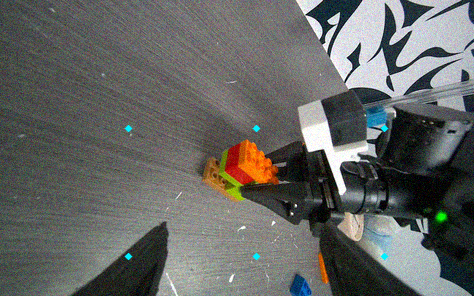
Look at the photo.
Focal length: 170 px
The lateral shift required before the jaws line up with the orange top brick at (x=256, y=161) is 1.8 centimetres right.
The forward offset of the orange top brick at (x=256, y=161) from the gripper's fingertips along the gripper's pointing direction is 9.1 centimetres.
